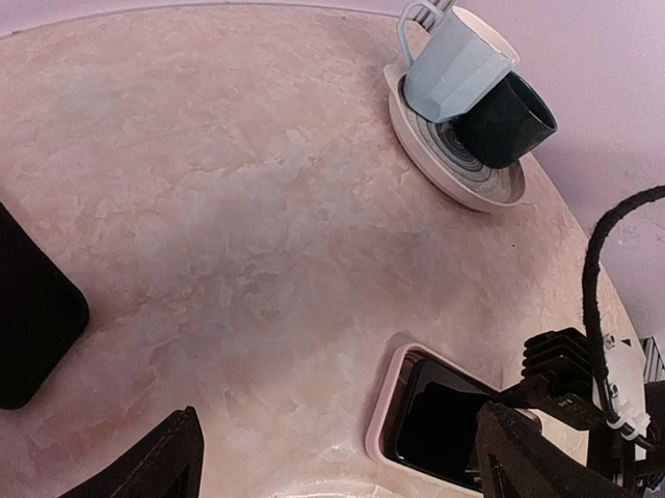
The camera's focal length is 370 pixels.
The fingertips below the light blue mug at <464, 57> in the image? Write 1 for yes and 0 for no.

1

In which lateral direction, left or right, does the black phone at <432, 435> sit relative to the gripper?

right

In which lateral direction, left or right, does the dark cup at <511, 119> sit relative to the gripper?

right

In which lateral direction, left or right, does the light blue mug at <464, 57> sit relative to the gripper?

right

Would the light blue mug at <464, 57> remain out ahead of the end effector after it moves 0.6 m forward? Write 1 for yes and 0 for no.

0

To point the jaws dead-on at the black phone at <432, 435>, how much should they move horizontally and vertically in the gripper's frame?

61 mm right / 106 mm down

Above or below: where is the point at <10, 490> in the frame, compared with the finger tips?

below

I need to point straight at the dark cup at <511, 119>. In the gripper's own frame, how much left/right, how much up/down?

177 mm right / 63 mm up

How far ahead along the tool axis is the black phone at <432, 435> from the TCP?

about 69 mm

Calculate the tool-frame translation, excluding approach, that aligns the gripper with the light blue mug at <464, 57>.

117 mm right / 117 mm up

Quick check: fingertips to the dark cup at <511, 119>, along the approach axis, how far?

about 281 mm

